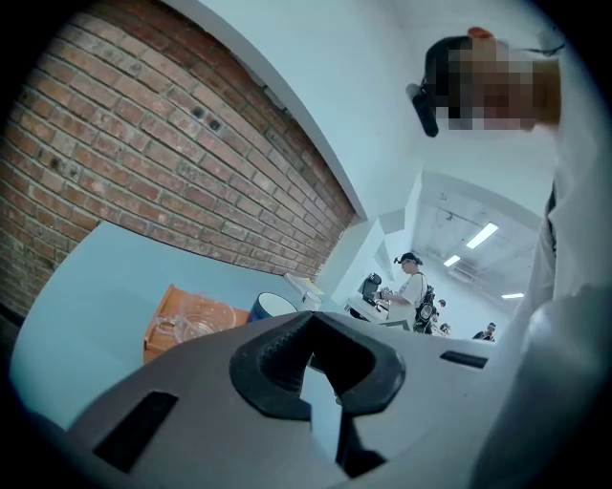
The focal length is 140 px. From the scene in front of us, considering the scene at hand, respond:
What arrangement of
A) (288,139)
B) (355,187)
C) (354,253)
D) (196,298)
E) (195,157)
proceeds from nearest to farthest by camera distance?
(196,298), (195,157), (288,139), (355,187), (354,253)

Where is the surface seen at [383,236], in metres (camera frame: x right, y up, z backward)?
(0.726, 0.067, -1.318)

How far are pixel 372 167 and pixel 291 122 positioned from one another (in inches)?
21.95

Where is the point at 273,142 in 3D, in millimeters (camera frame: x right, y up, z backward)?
(-142, 405, -505)

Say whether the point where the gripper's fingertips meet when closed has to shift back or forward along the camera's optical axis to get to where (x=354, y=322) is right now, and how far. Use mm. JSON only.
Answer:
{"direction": "back", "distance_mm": 20}

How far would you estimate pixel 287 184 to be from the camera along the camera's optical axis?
24.99 inches

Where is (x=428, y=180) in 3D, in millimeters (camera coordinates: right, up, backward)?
(1135, 603, -1079)

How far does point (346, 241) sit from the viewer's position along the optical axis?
1.116m

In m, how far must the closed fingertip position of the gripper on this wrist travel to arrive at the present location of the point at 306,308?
0.451

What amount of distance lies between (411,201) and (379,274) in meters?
2.194

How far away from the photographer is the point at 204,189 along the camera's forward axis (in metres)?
0.416

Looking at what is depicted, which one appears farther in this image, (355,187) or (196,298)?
(355,187)

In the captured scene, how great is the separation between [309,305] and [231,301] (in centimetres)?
27.2

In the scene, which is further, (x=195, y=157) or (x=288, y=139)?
(x=288, y=139)

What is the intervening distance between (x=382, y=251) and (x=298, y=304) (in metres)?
1.702

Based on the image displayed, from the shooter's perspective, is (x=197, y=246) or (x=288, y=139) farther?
(x=288, y=139)

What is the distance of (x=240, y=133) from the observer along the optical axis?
0.409 meters

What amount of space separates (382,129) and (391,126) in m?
0.173

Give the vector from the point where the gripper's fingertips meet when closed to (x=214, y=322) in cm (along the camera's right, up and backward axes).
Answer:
(-15.9, -7.4, -8.1)

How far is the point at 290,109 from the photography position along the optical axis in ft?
1.390

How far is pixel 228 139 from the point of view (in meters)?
0.394

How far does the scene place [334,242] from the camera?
111.0 centimetres

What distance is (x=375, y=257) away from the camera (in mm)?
2180

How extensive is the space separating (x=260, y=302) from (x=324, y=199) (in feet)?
2.439

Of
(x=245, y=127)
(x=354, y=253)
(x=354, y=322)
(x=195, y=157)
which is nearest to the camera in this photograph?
(x=354, y=322)

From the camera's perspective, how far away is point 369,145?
0.696m

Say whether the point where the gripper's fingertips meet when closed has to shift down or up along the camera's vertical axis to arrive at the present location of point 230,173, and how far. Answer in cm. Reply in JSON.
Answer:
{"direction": "up", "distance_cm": 30.6}
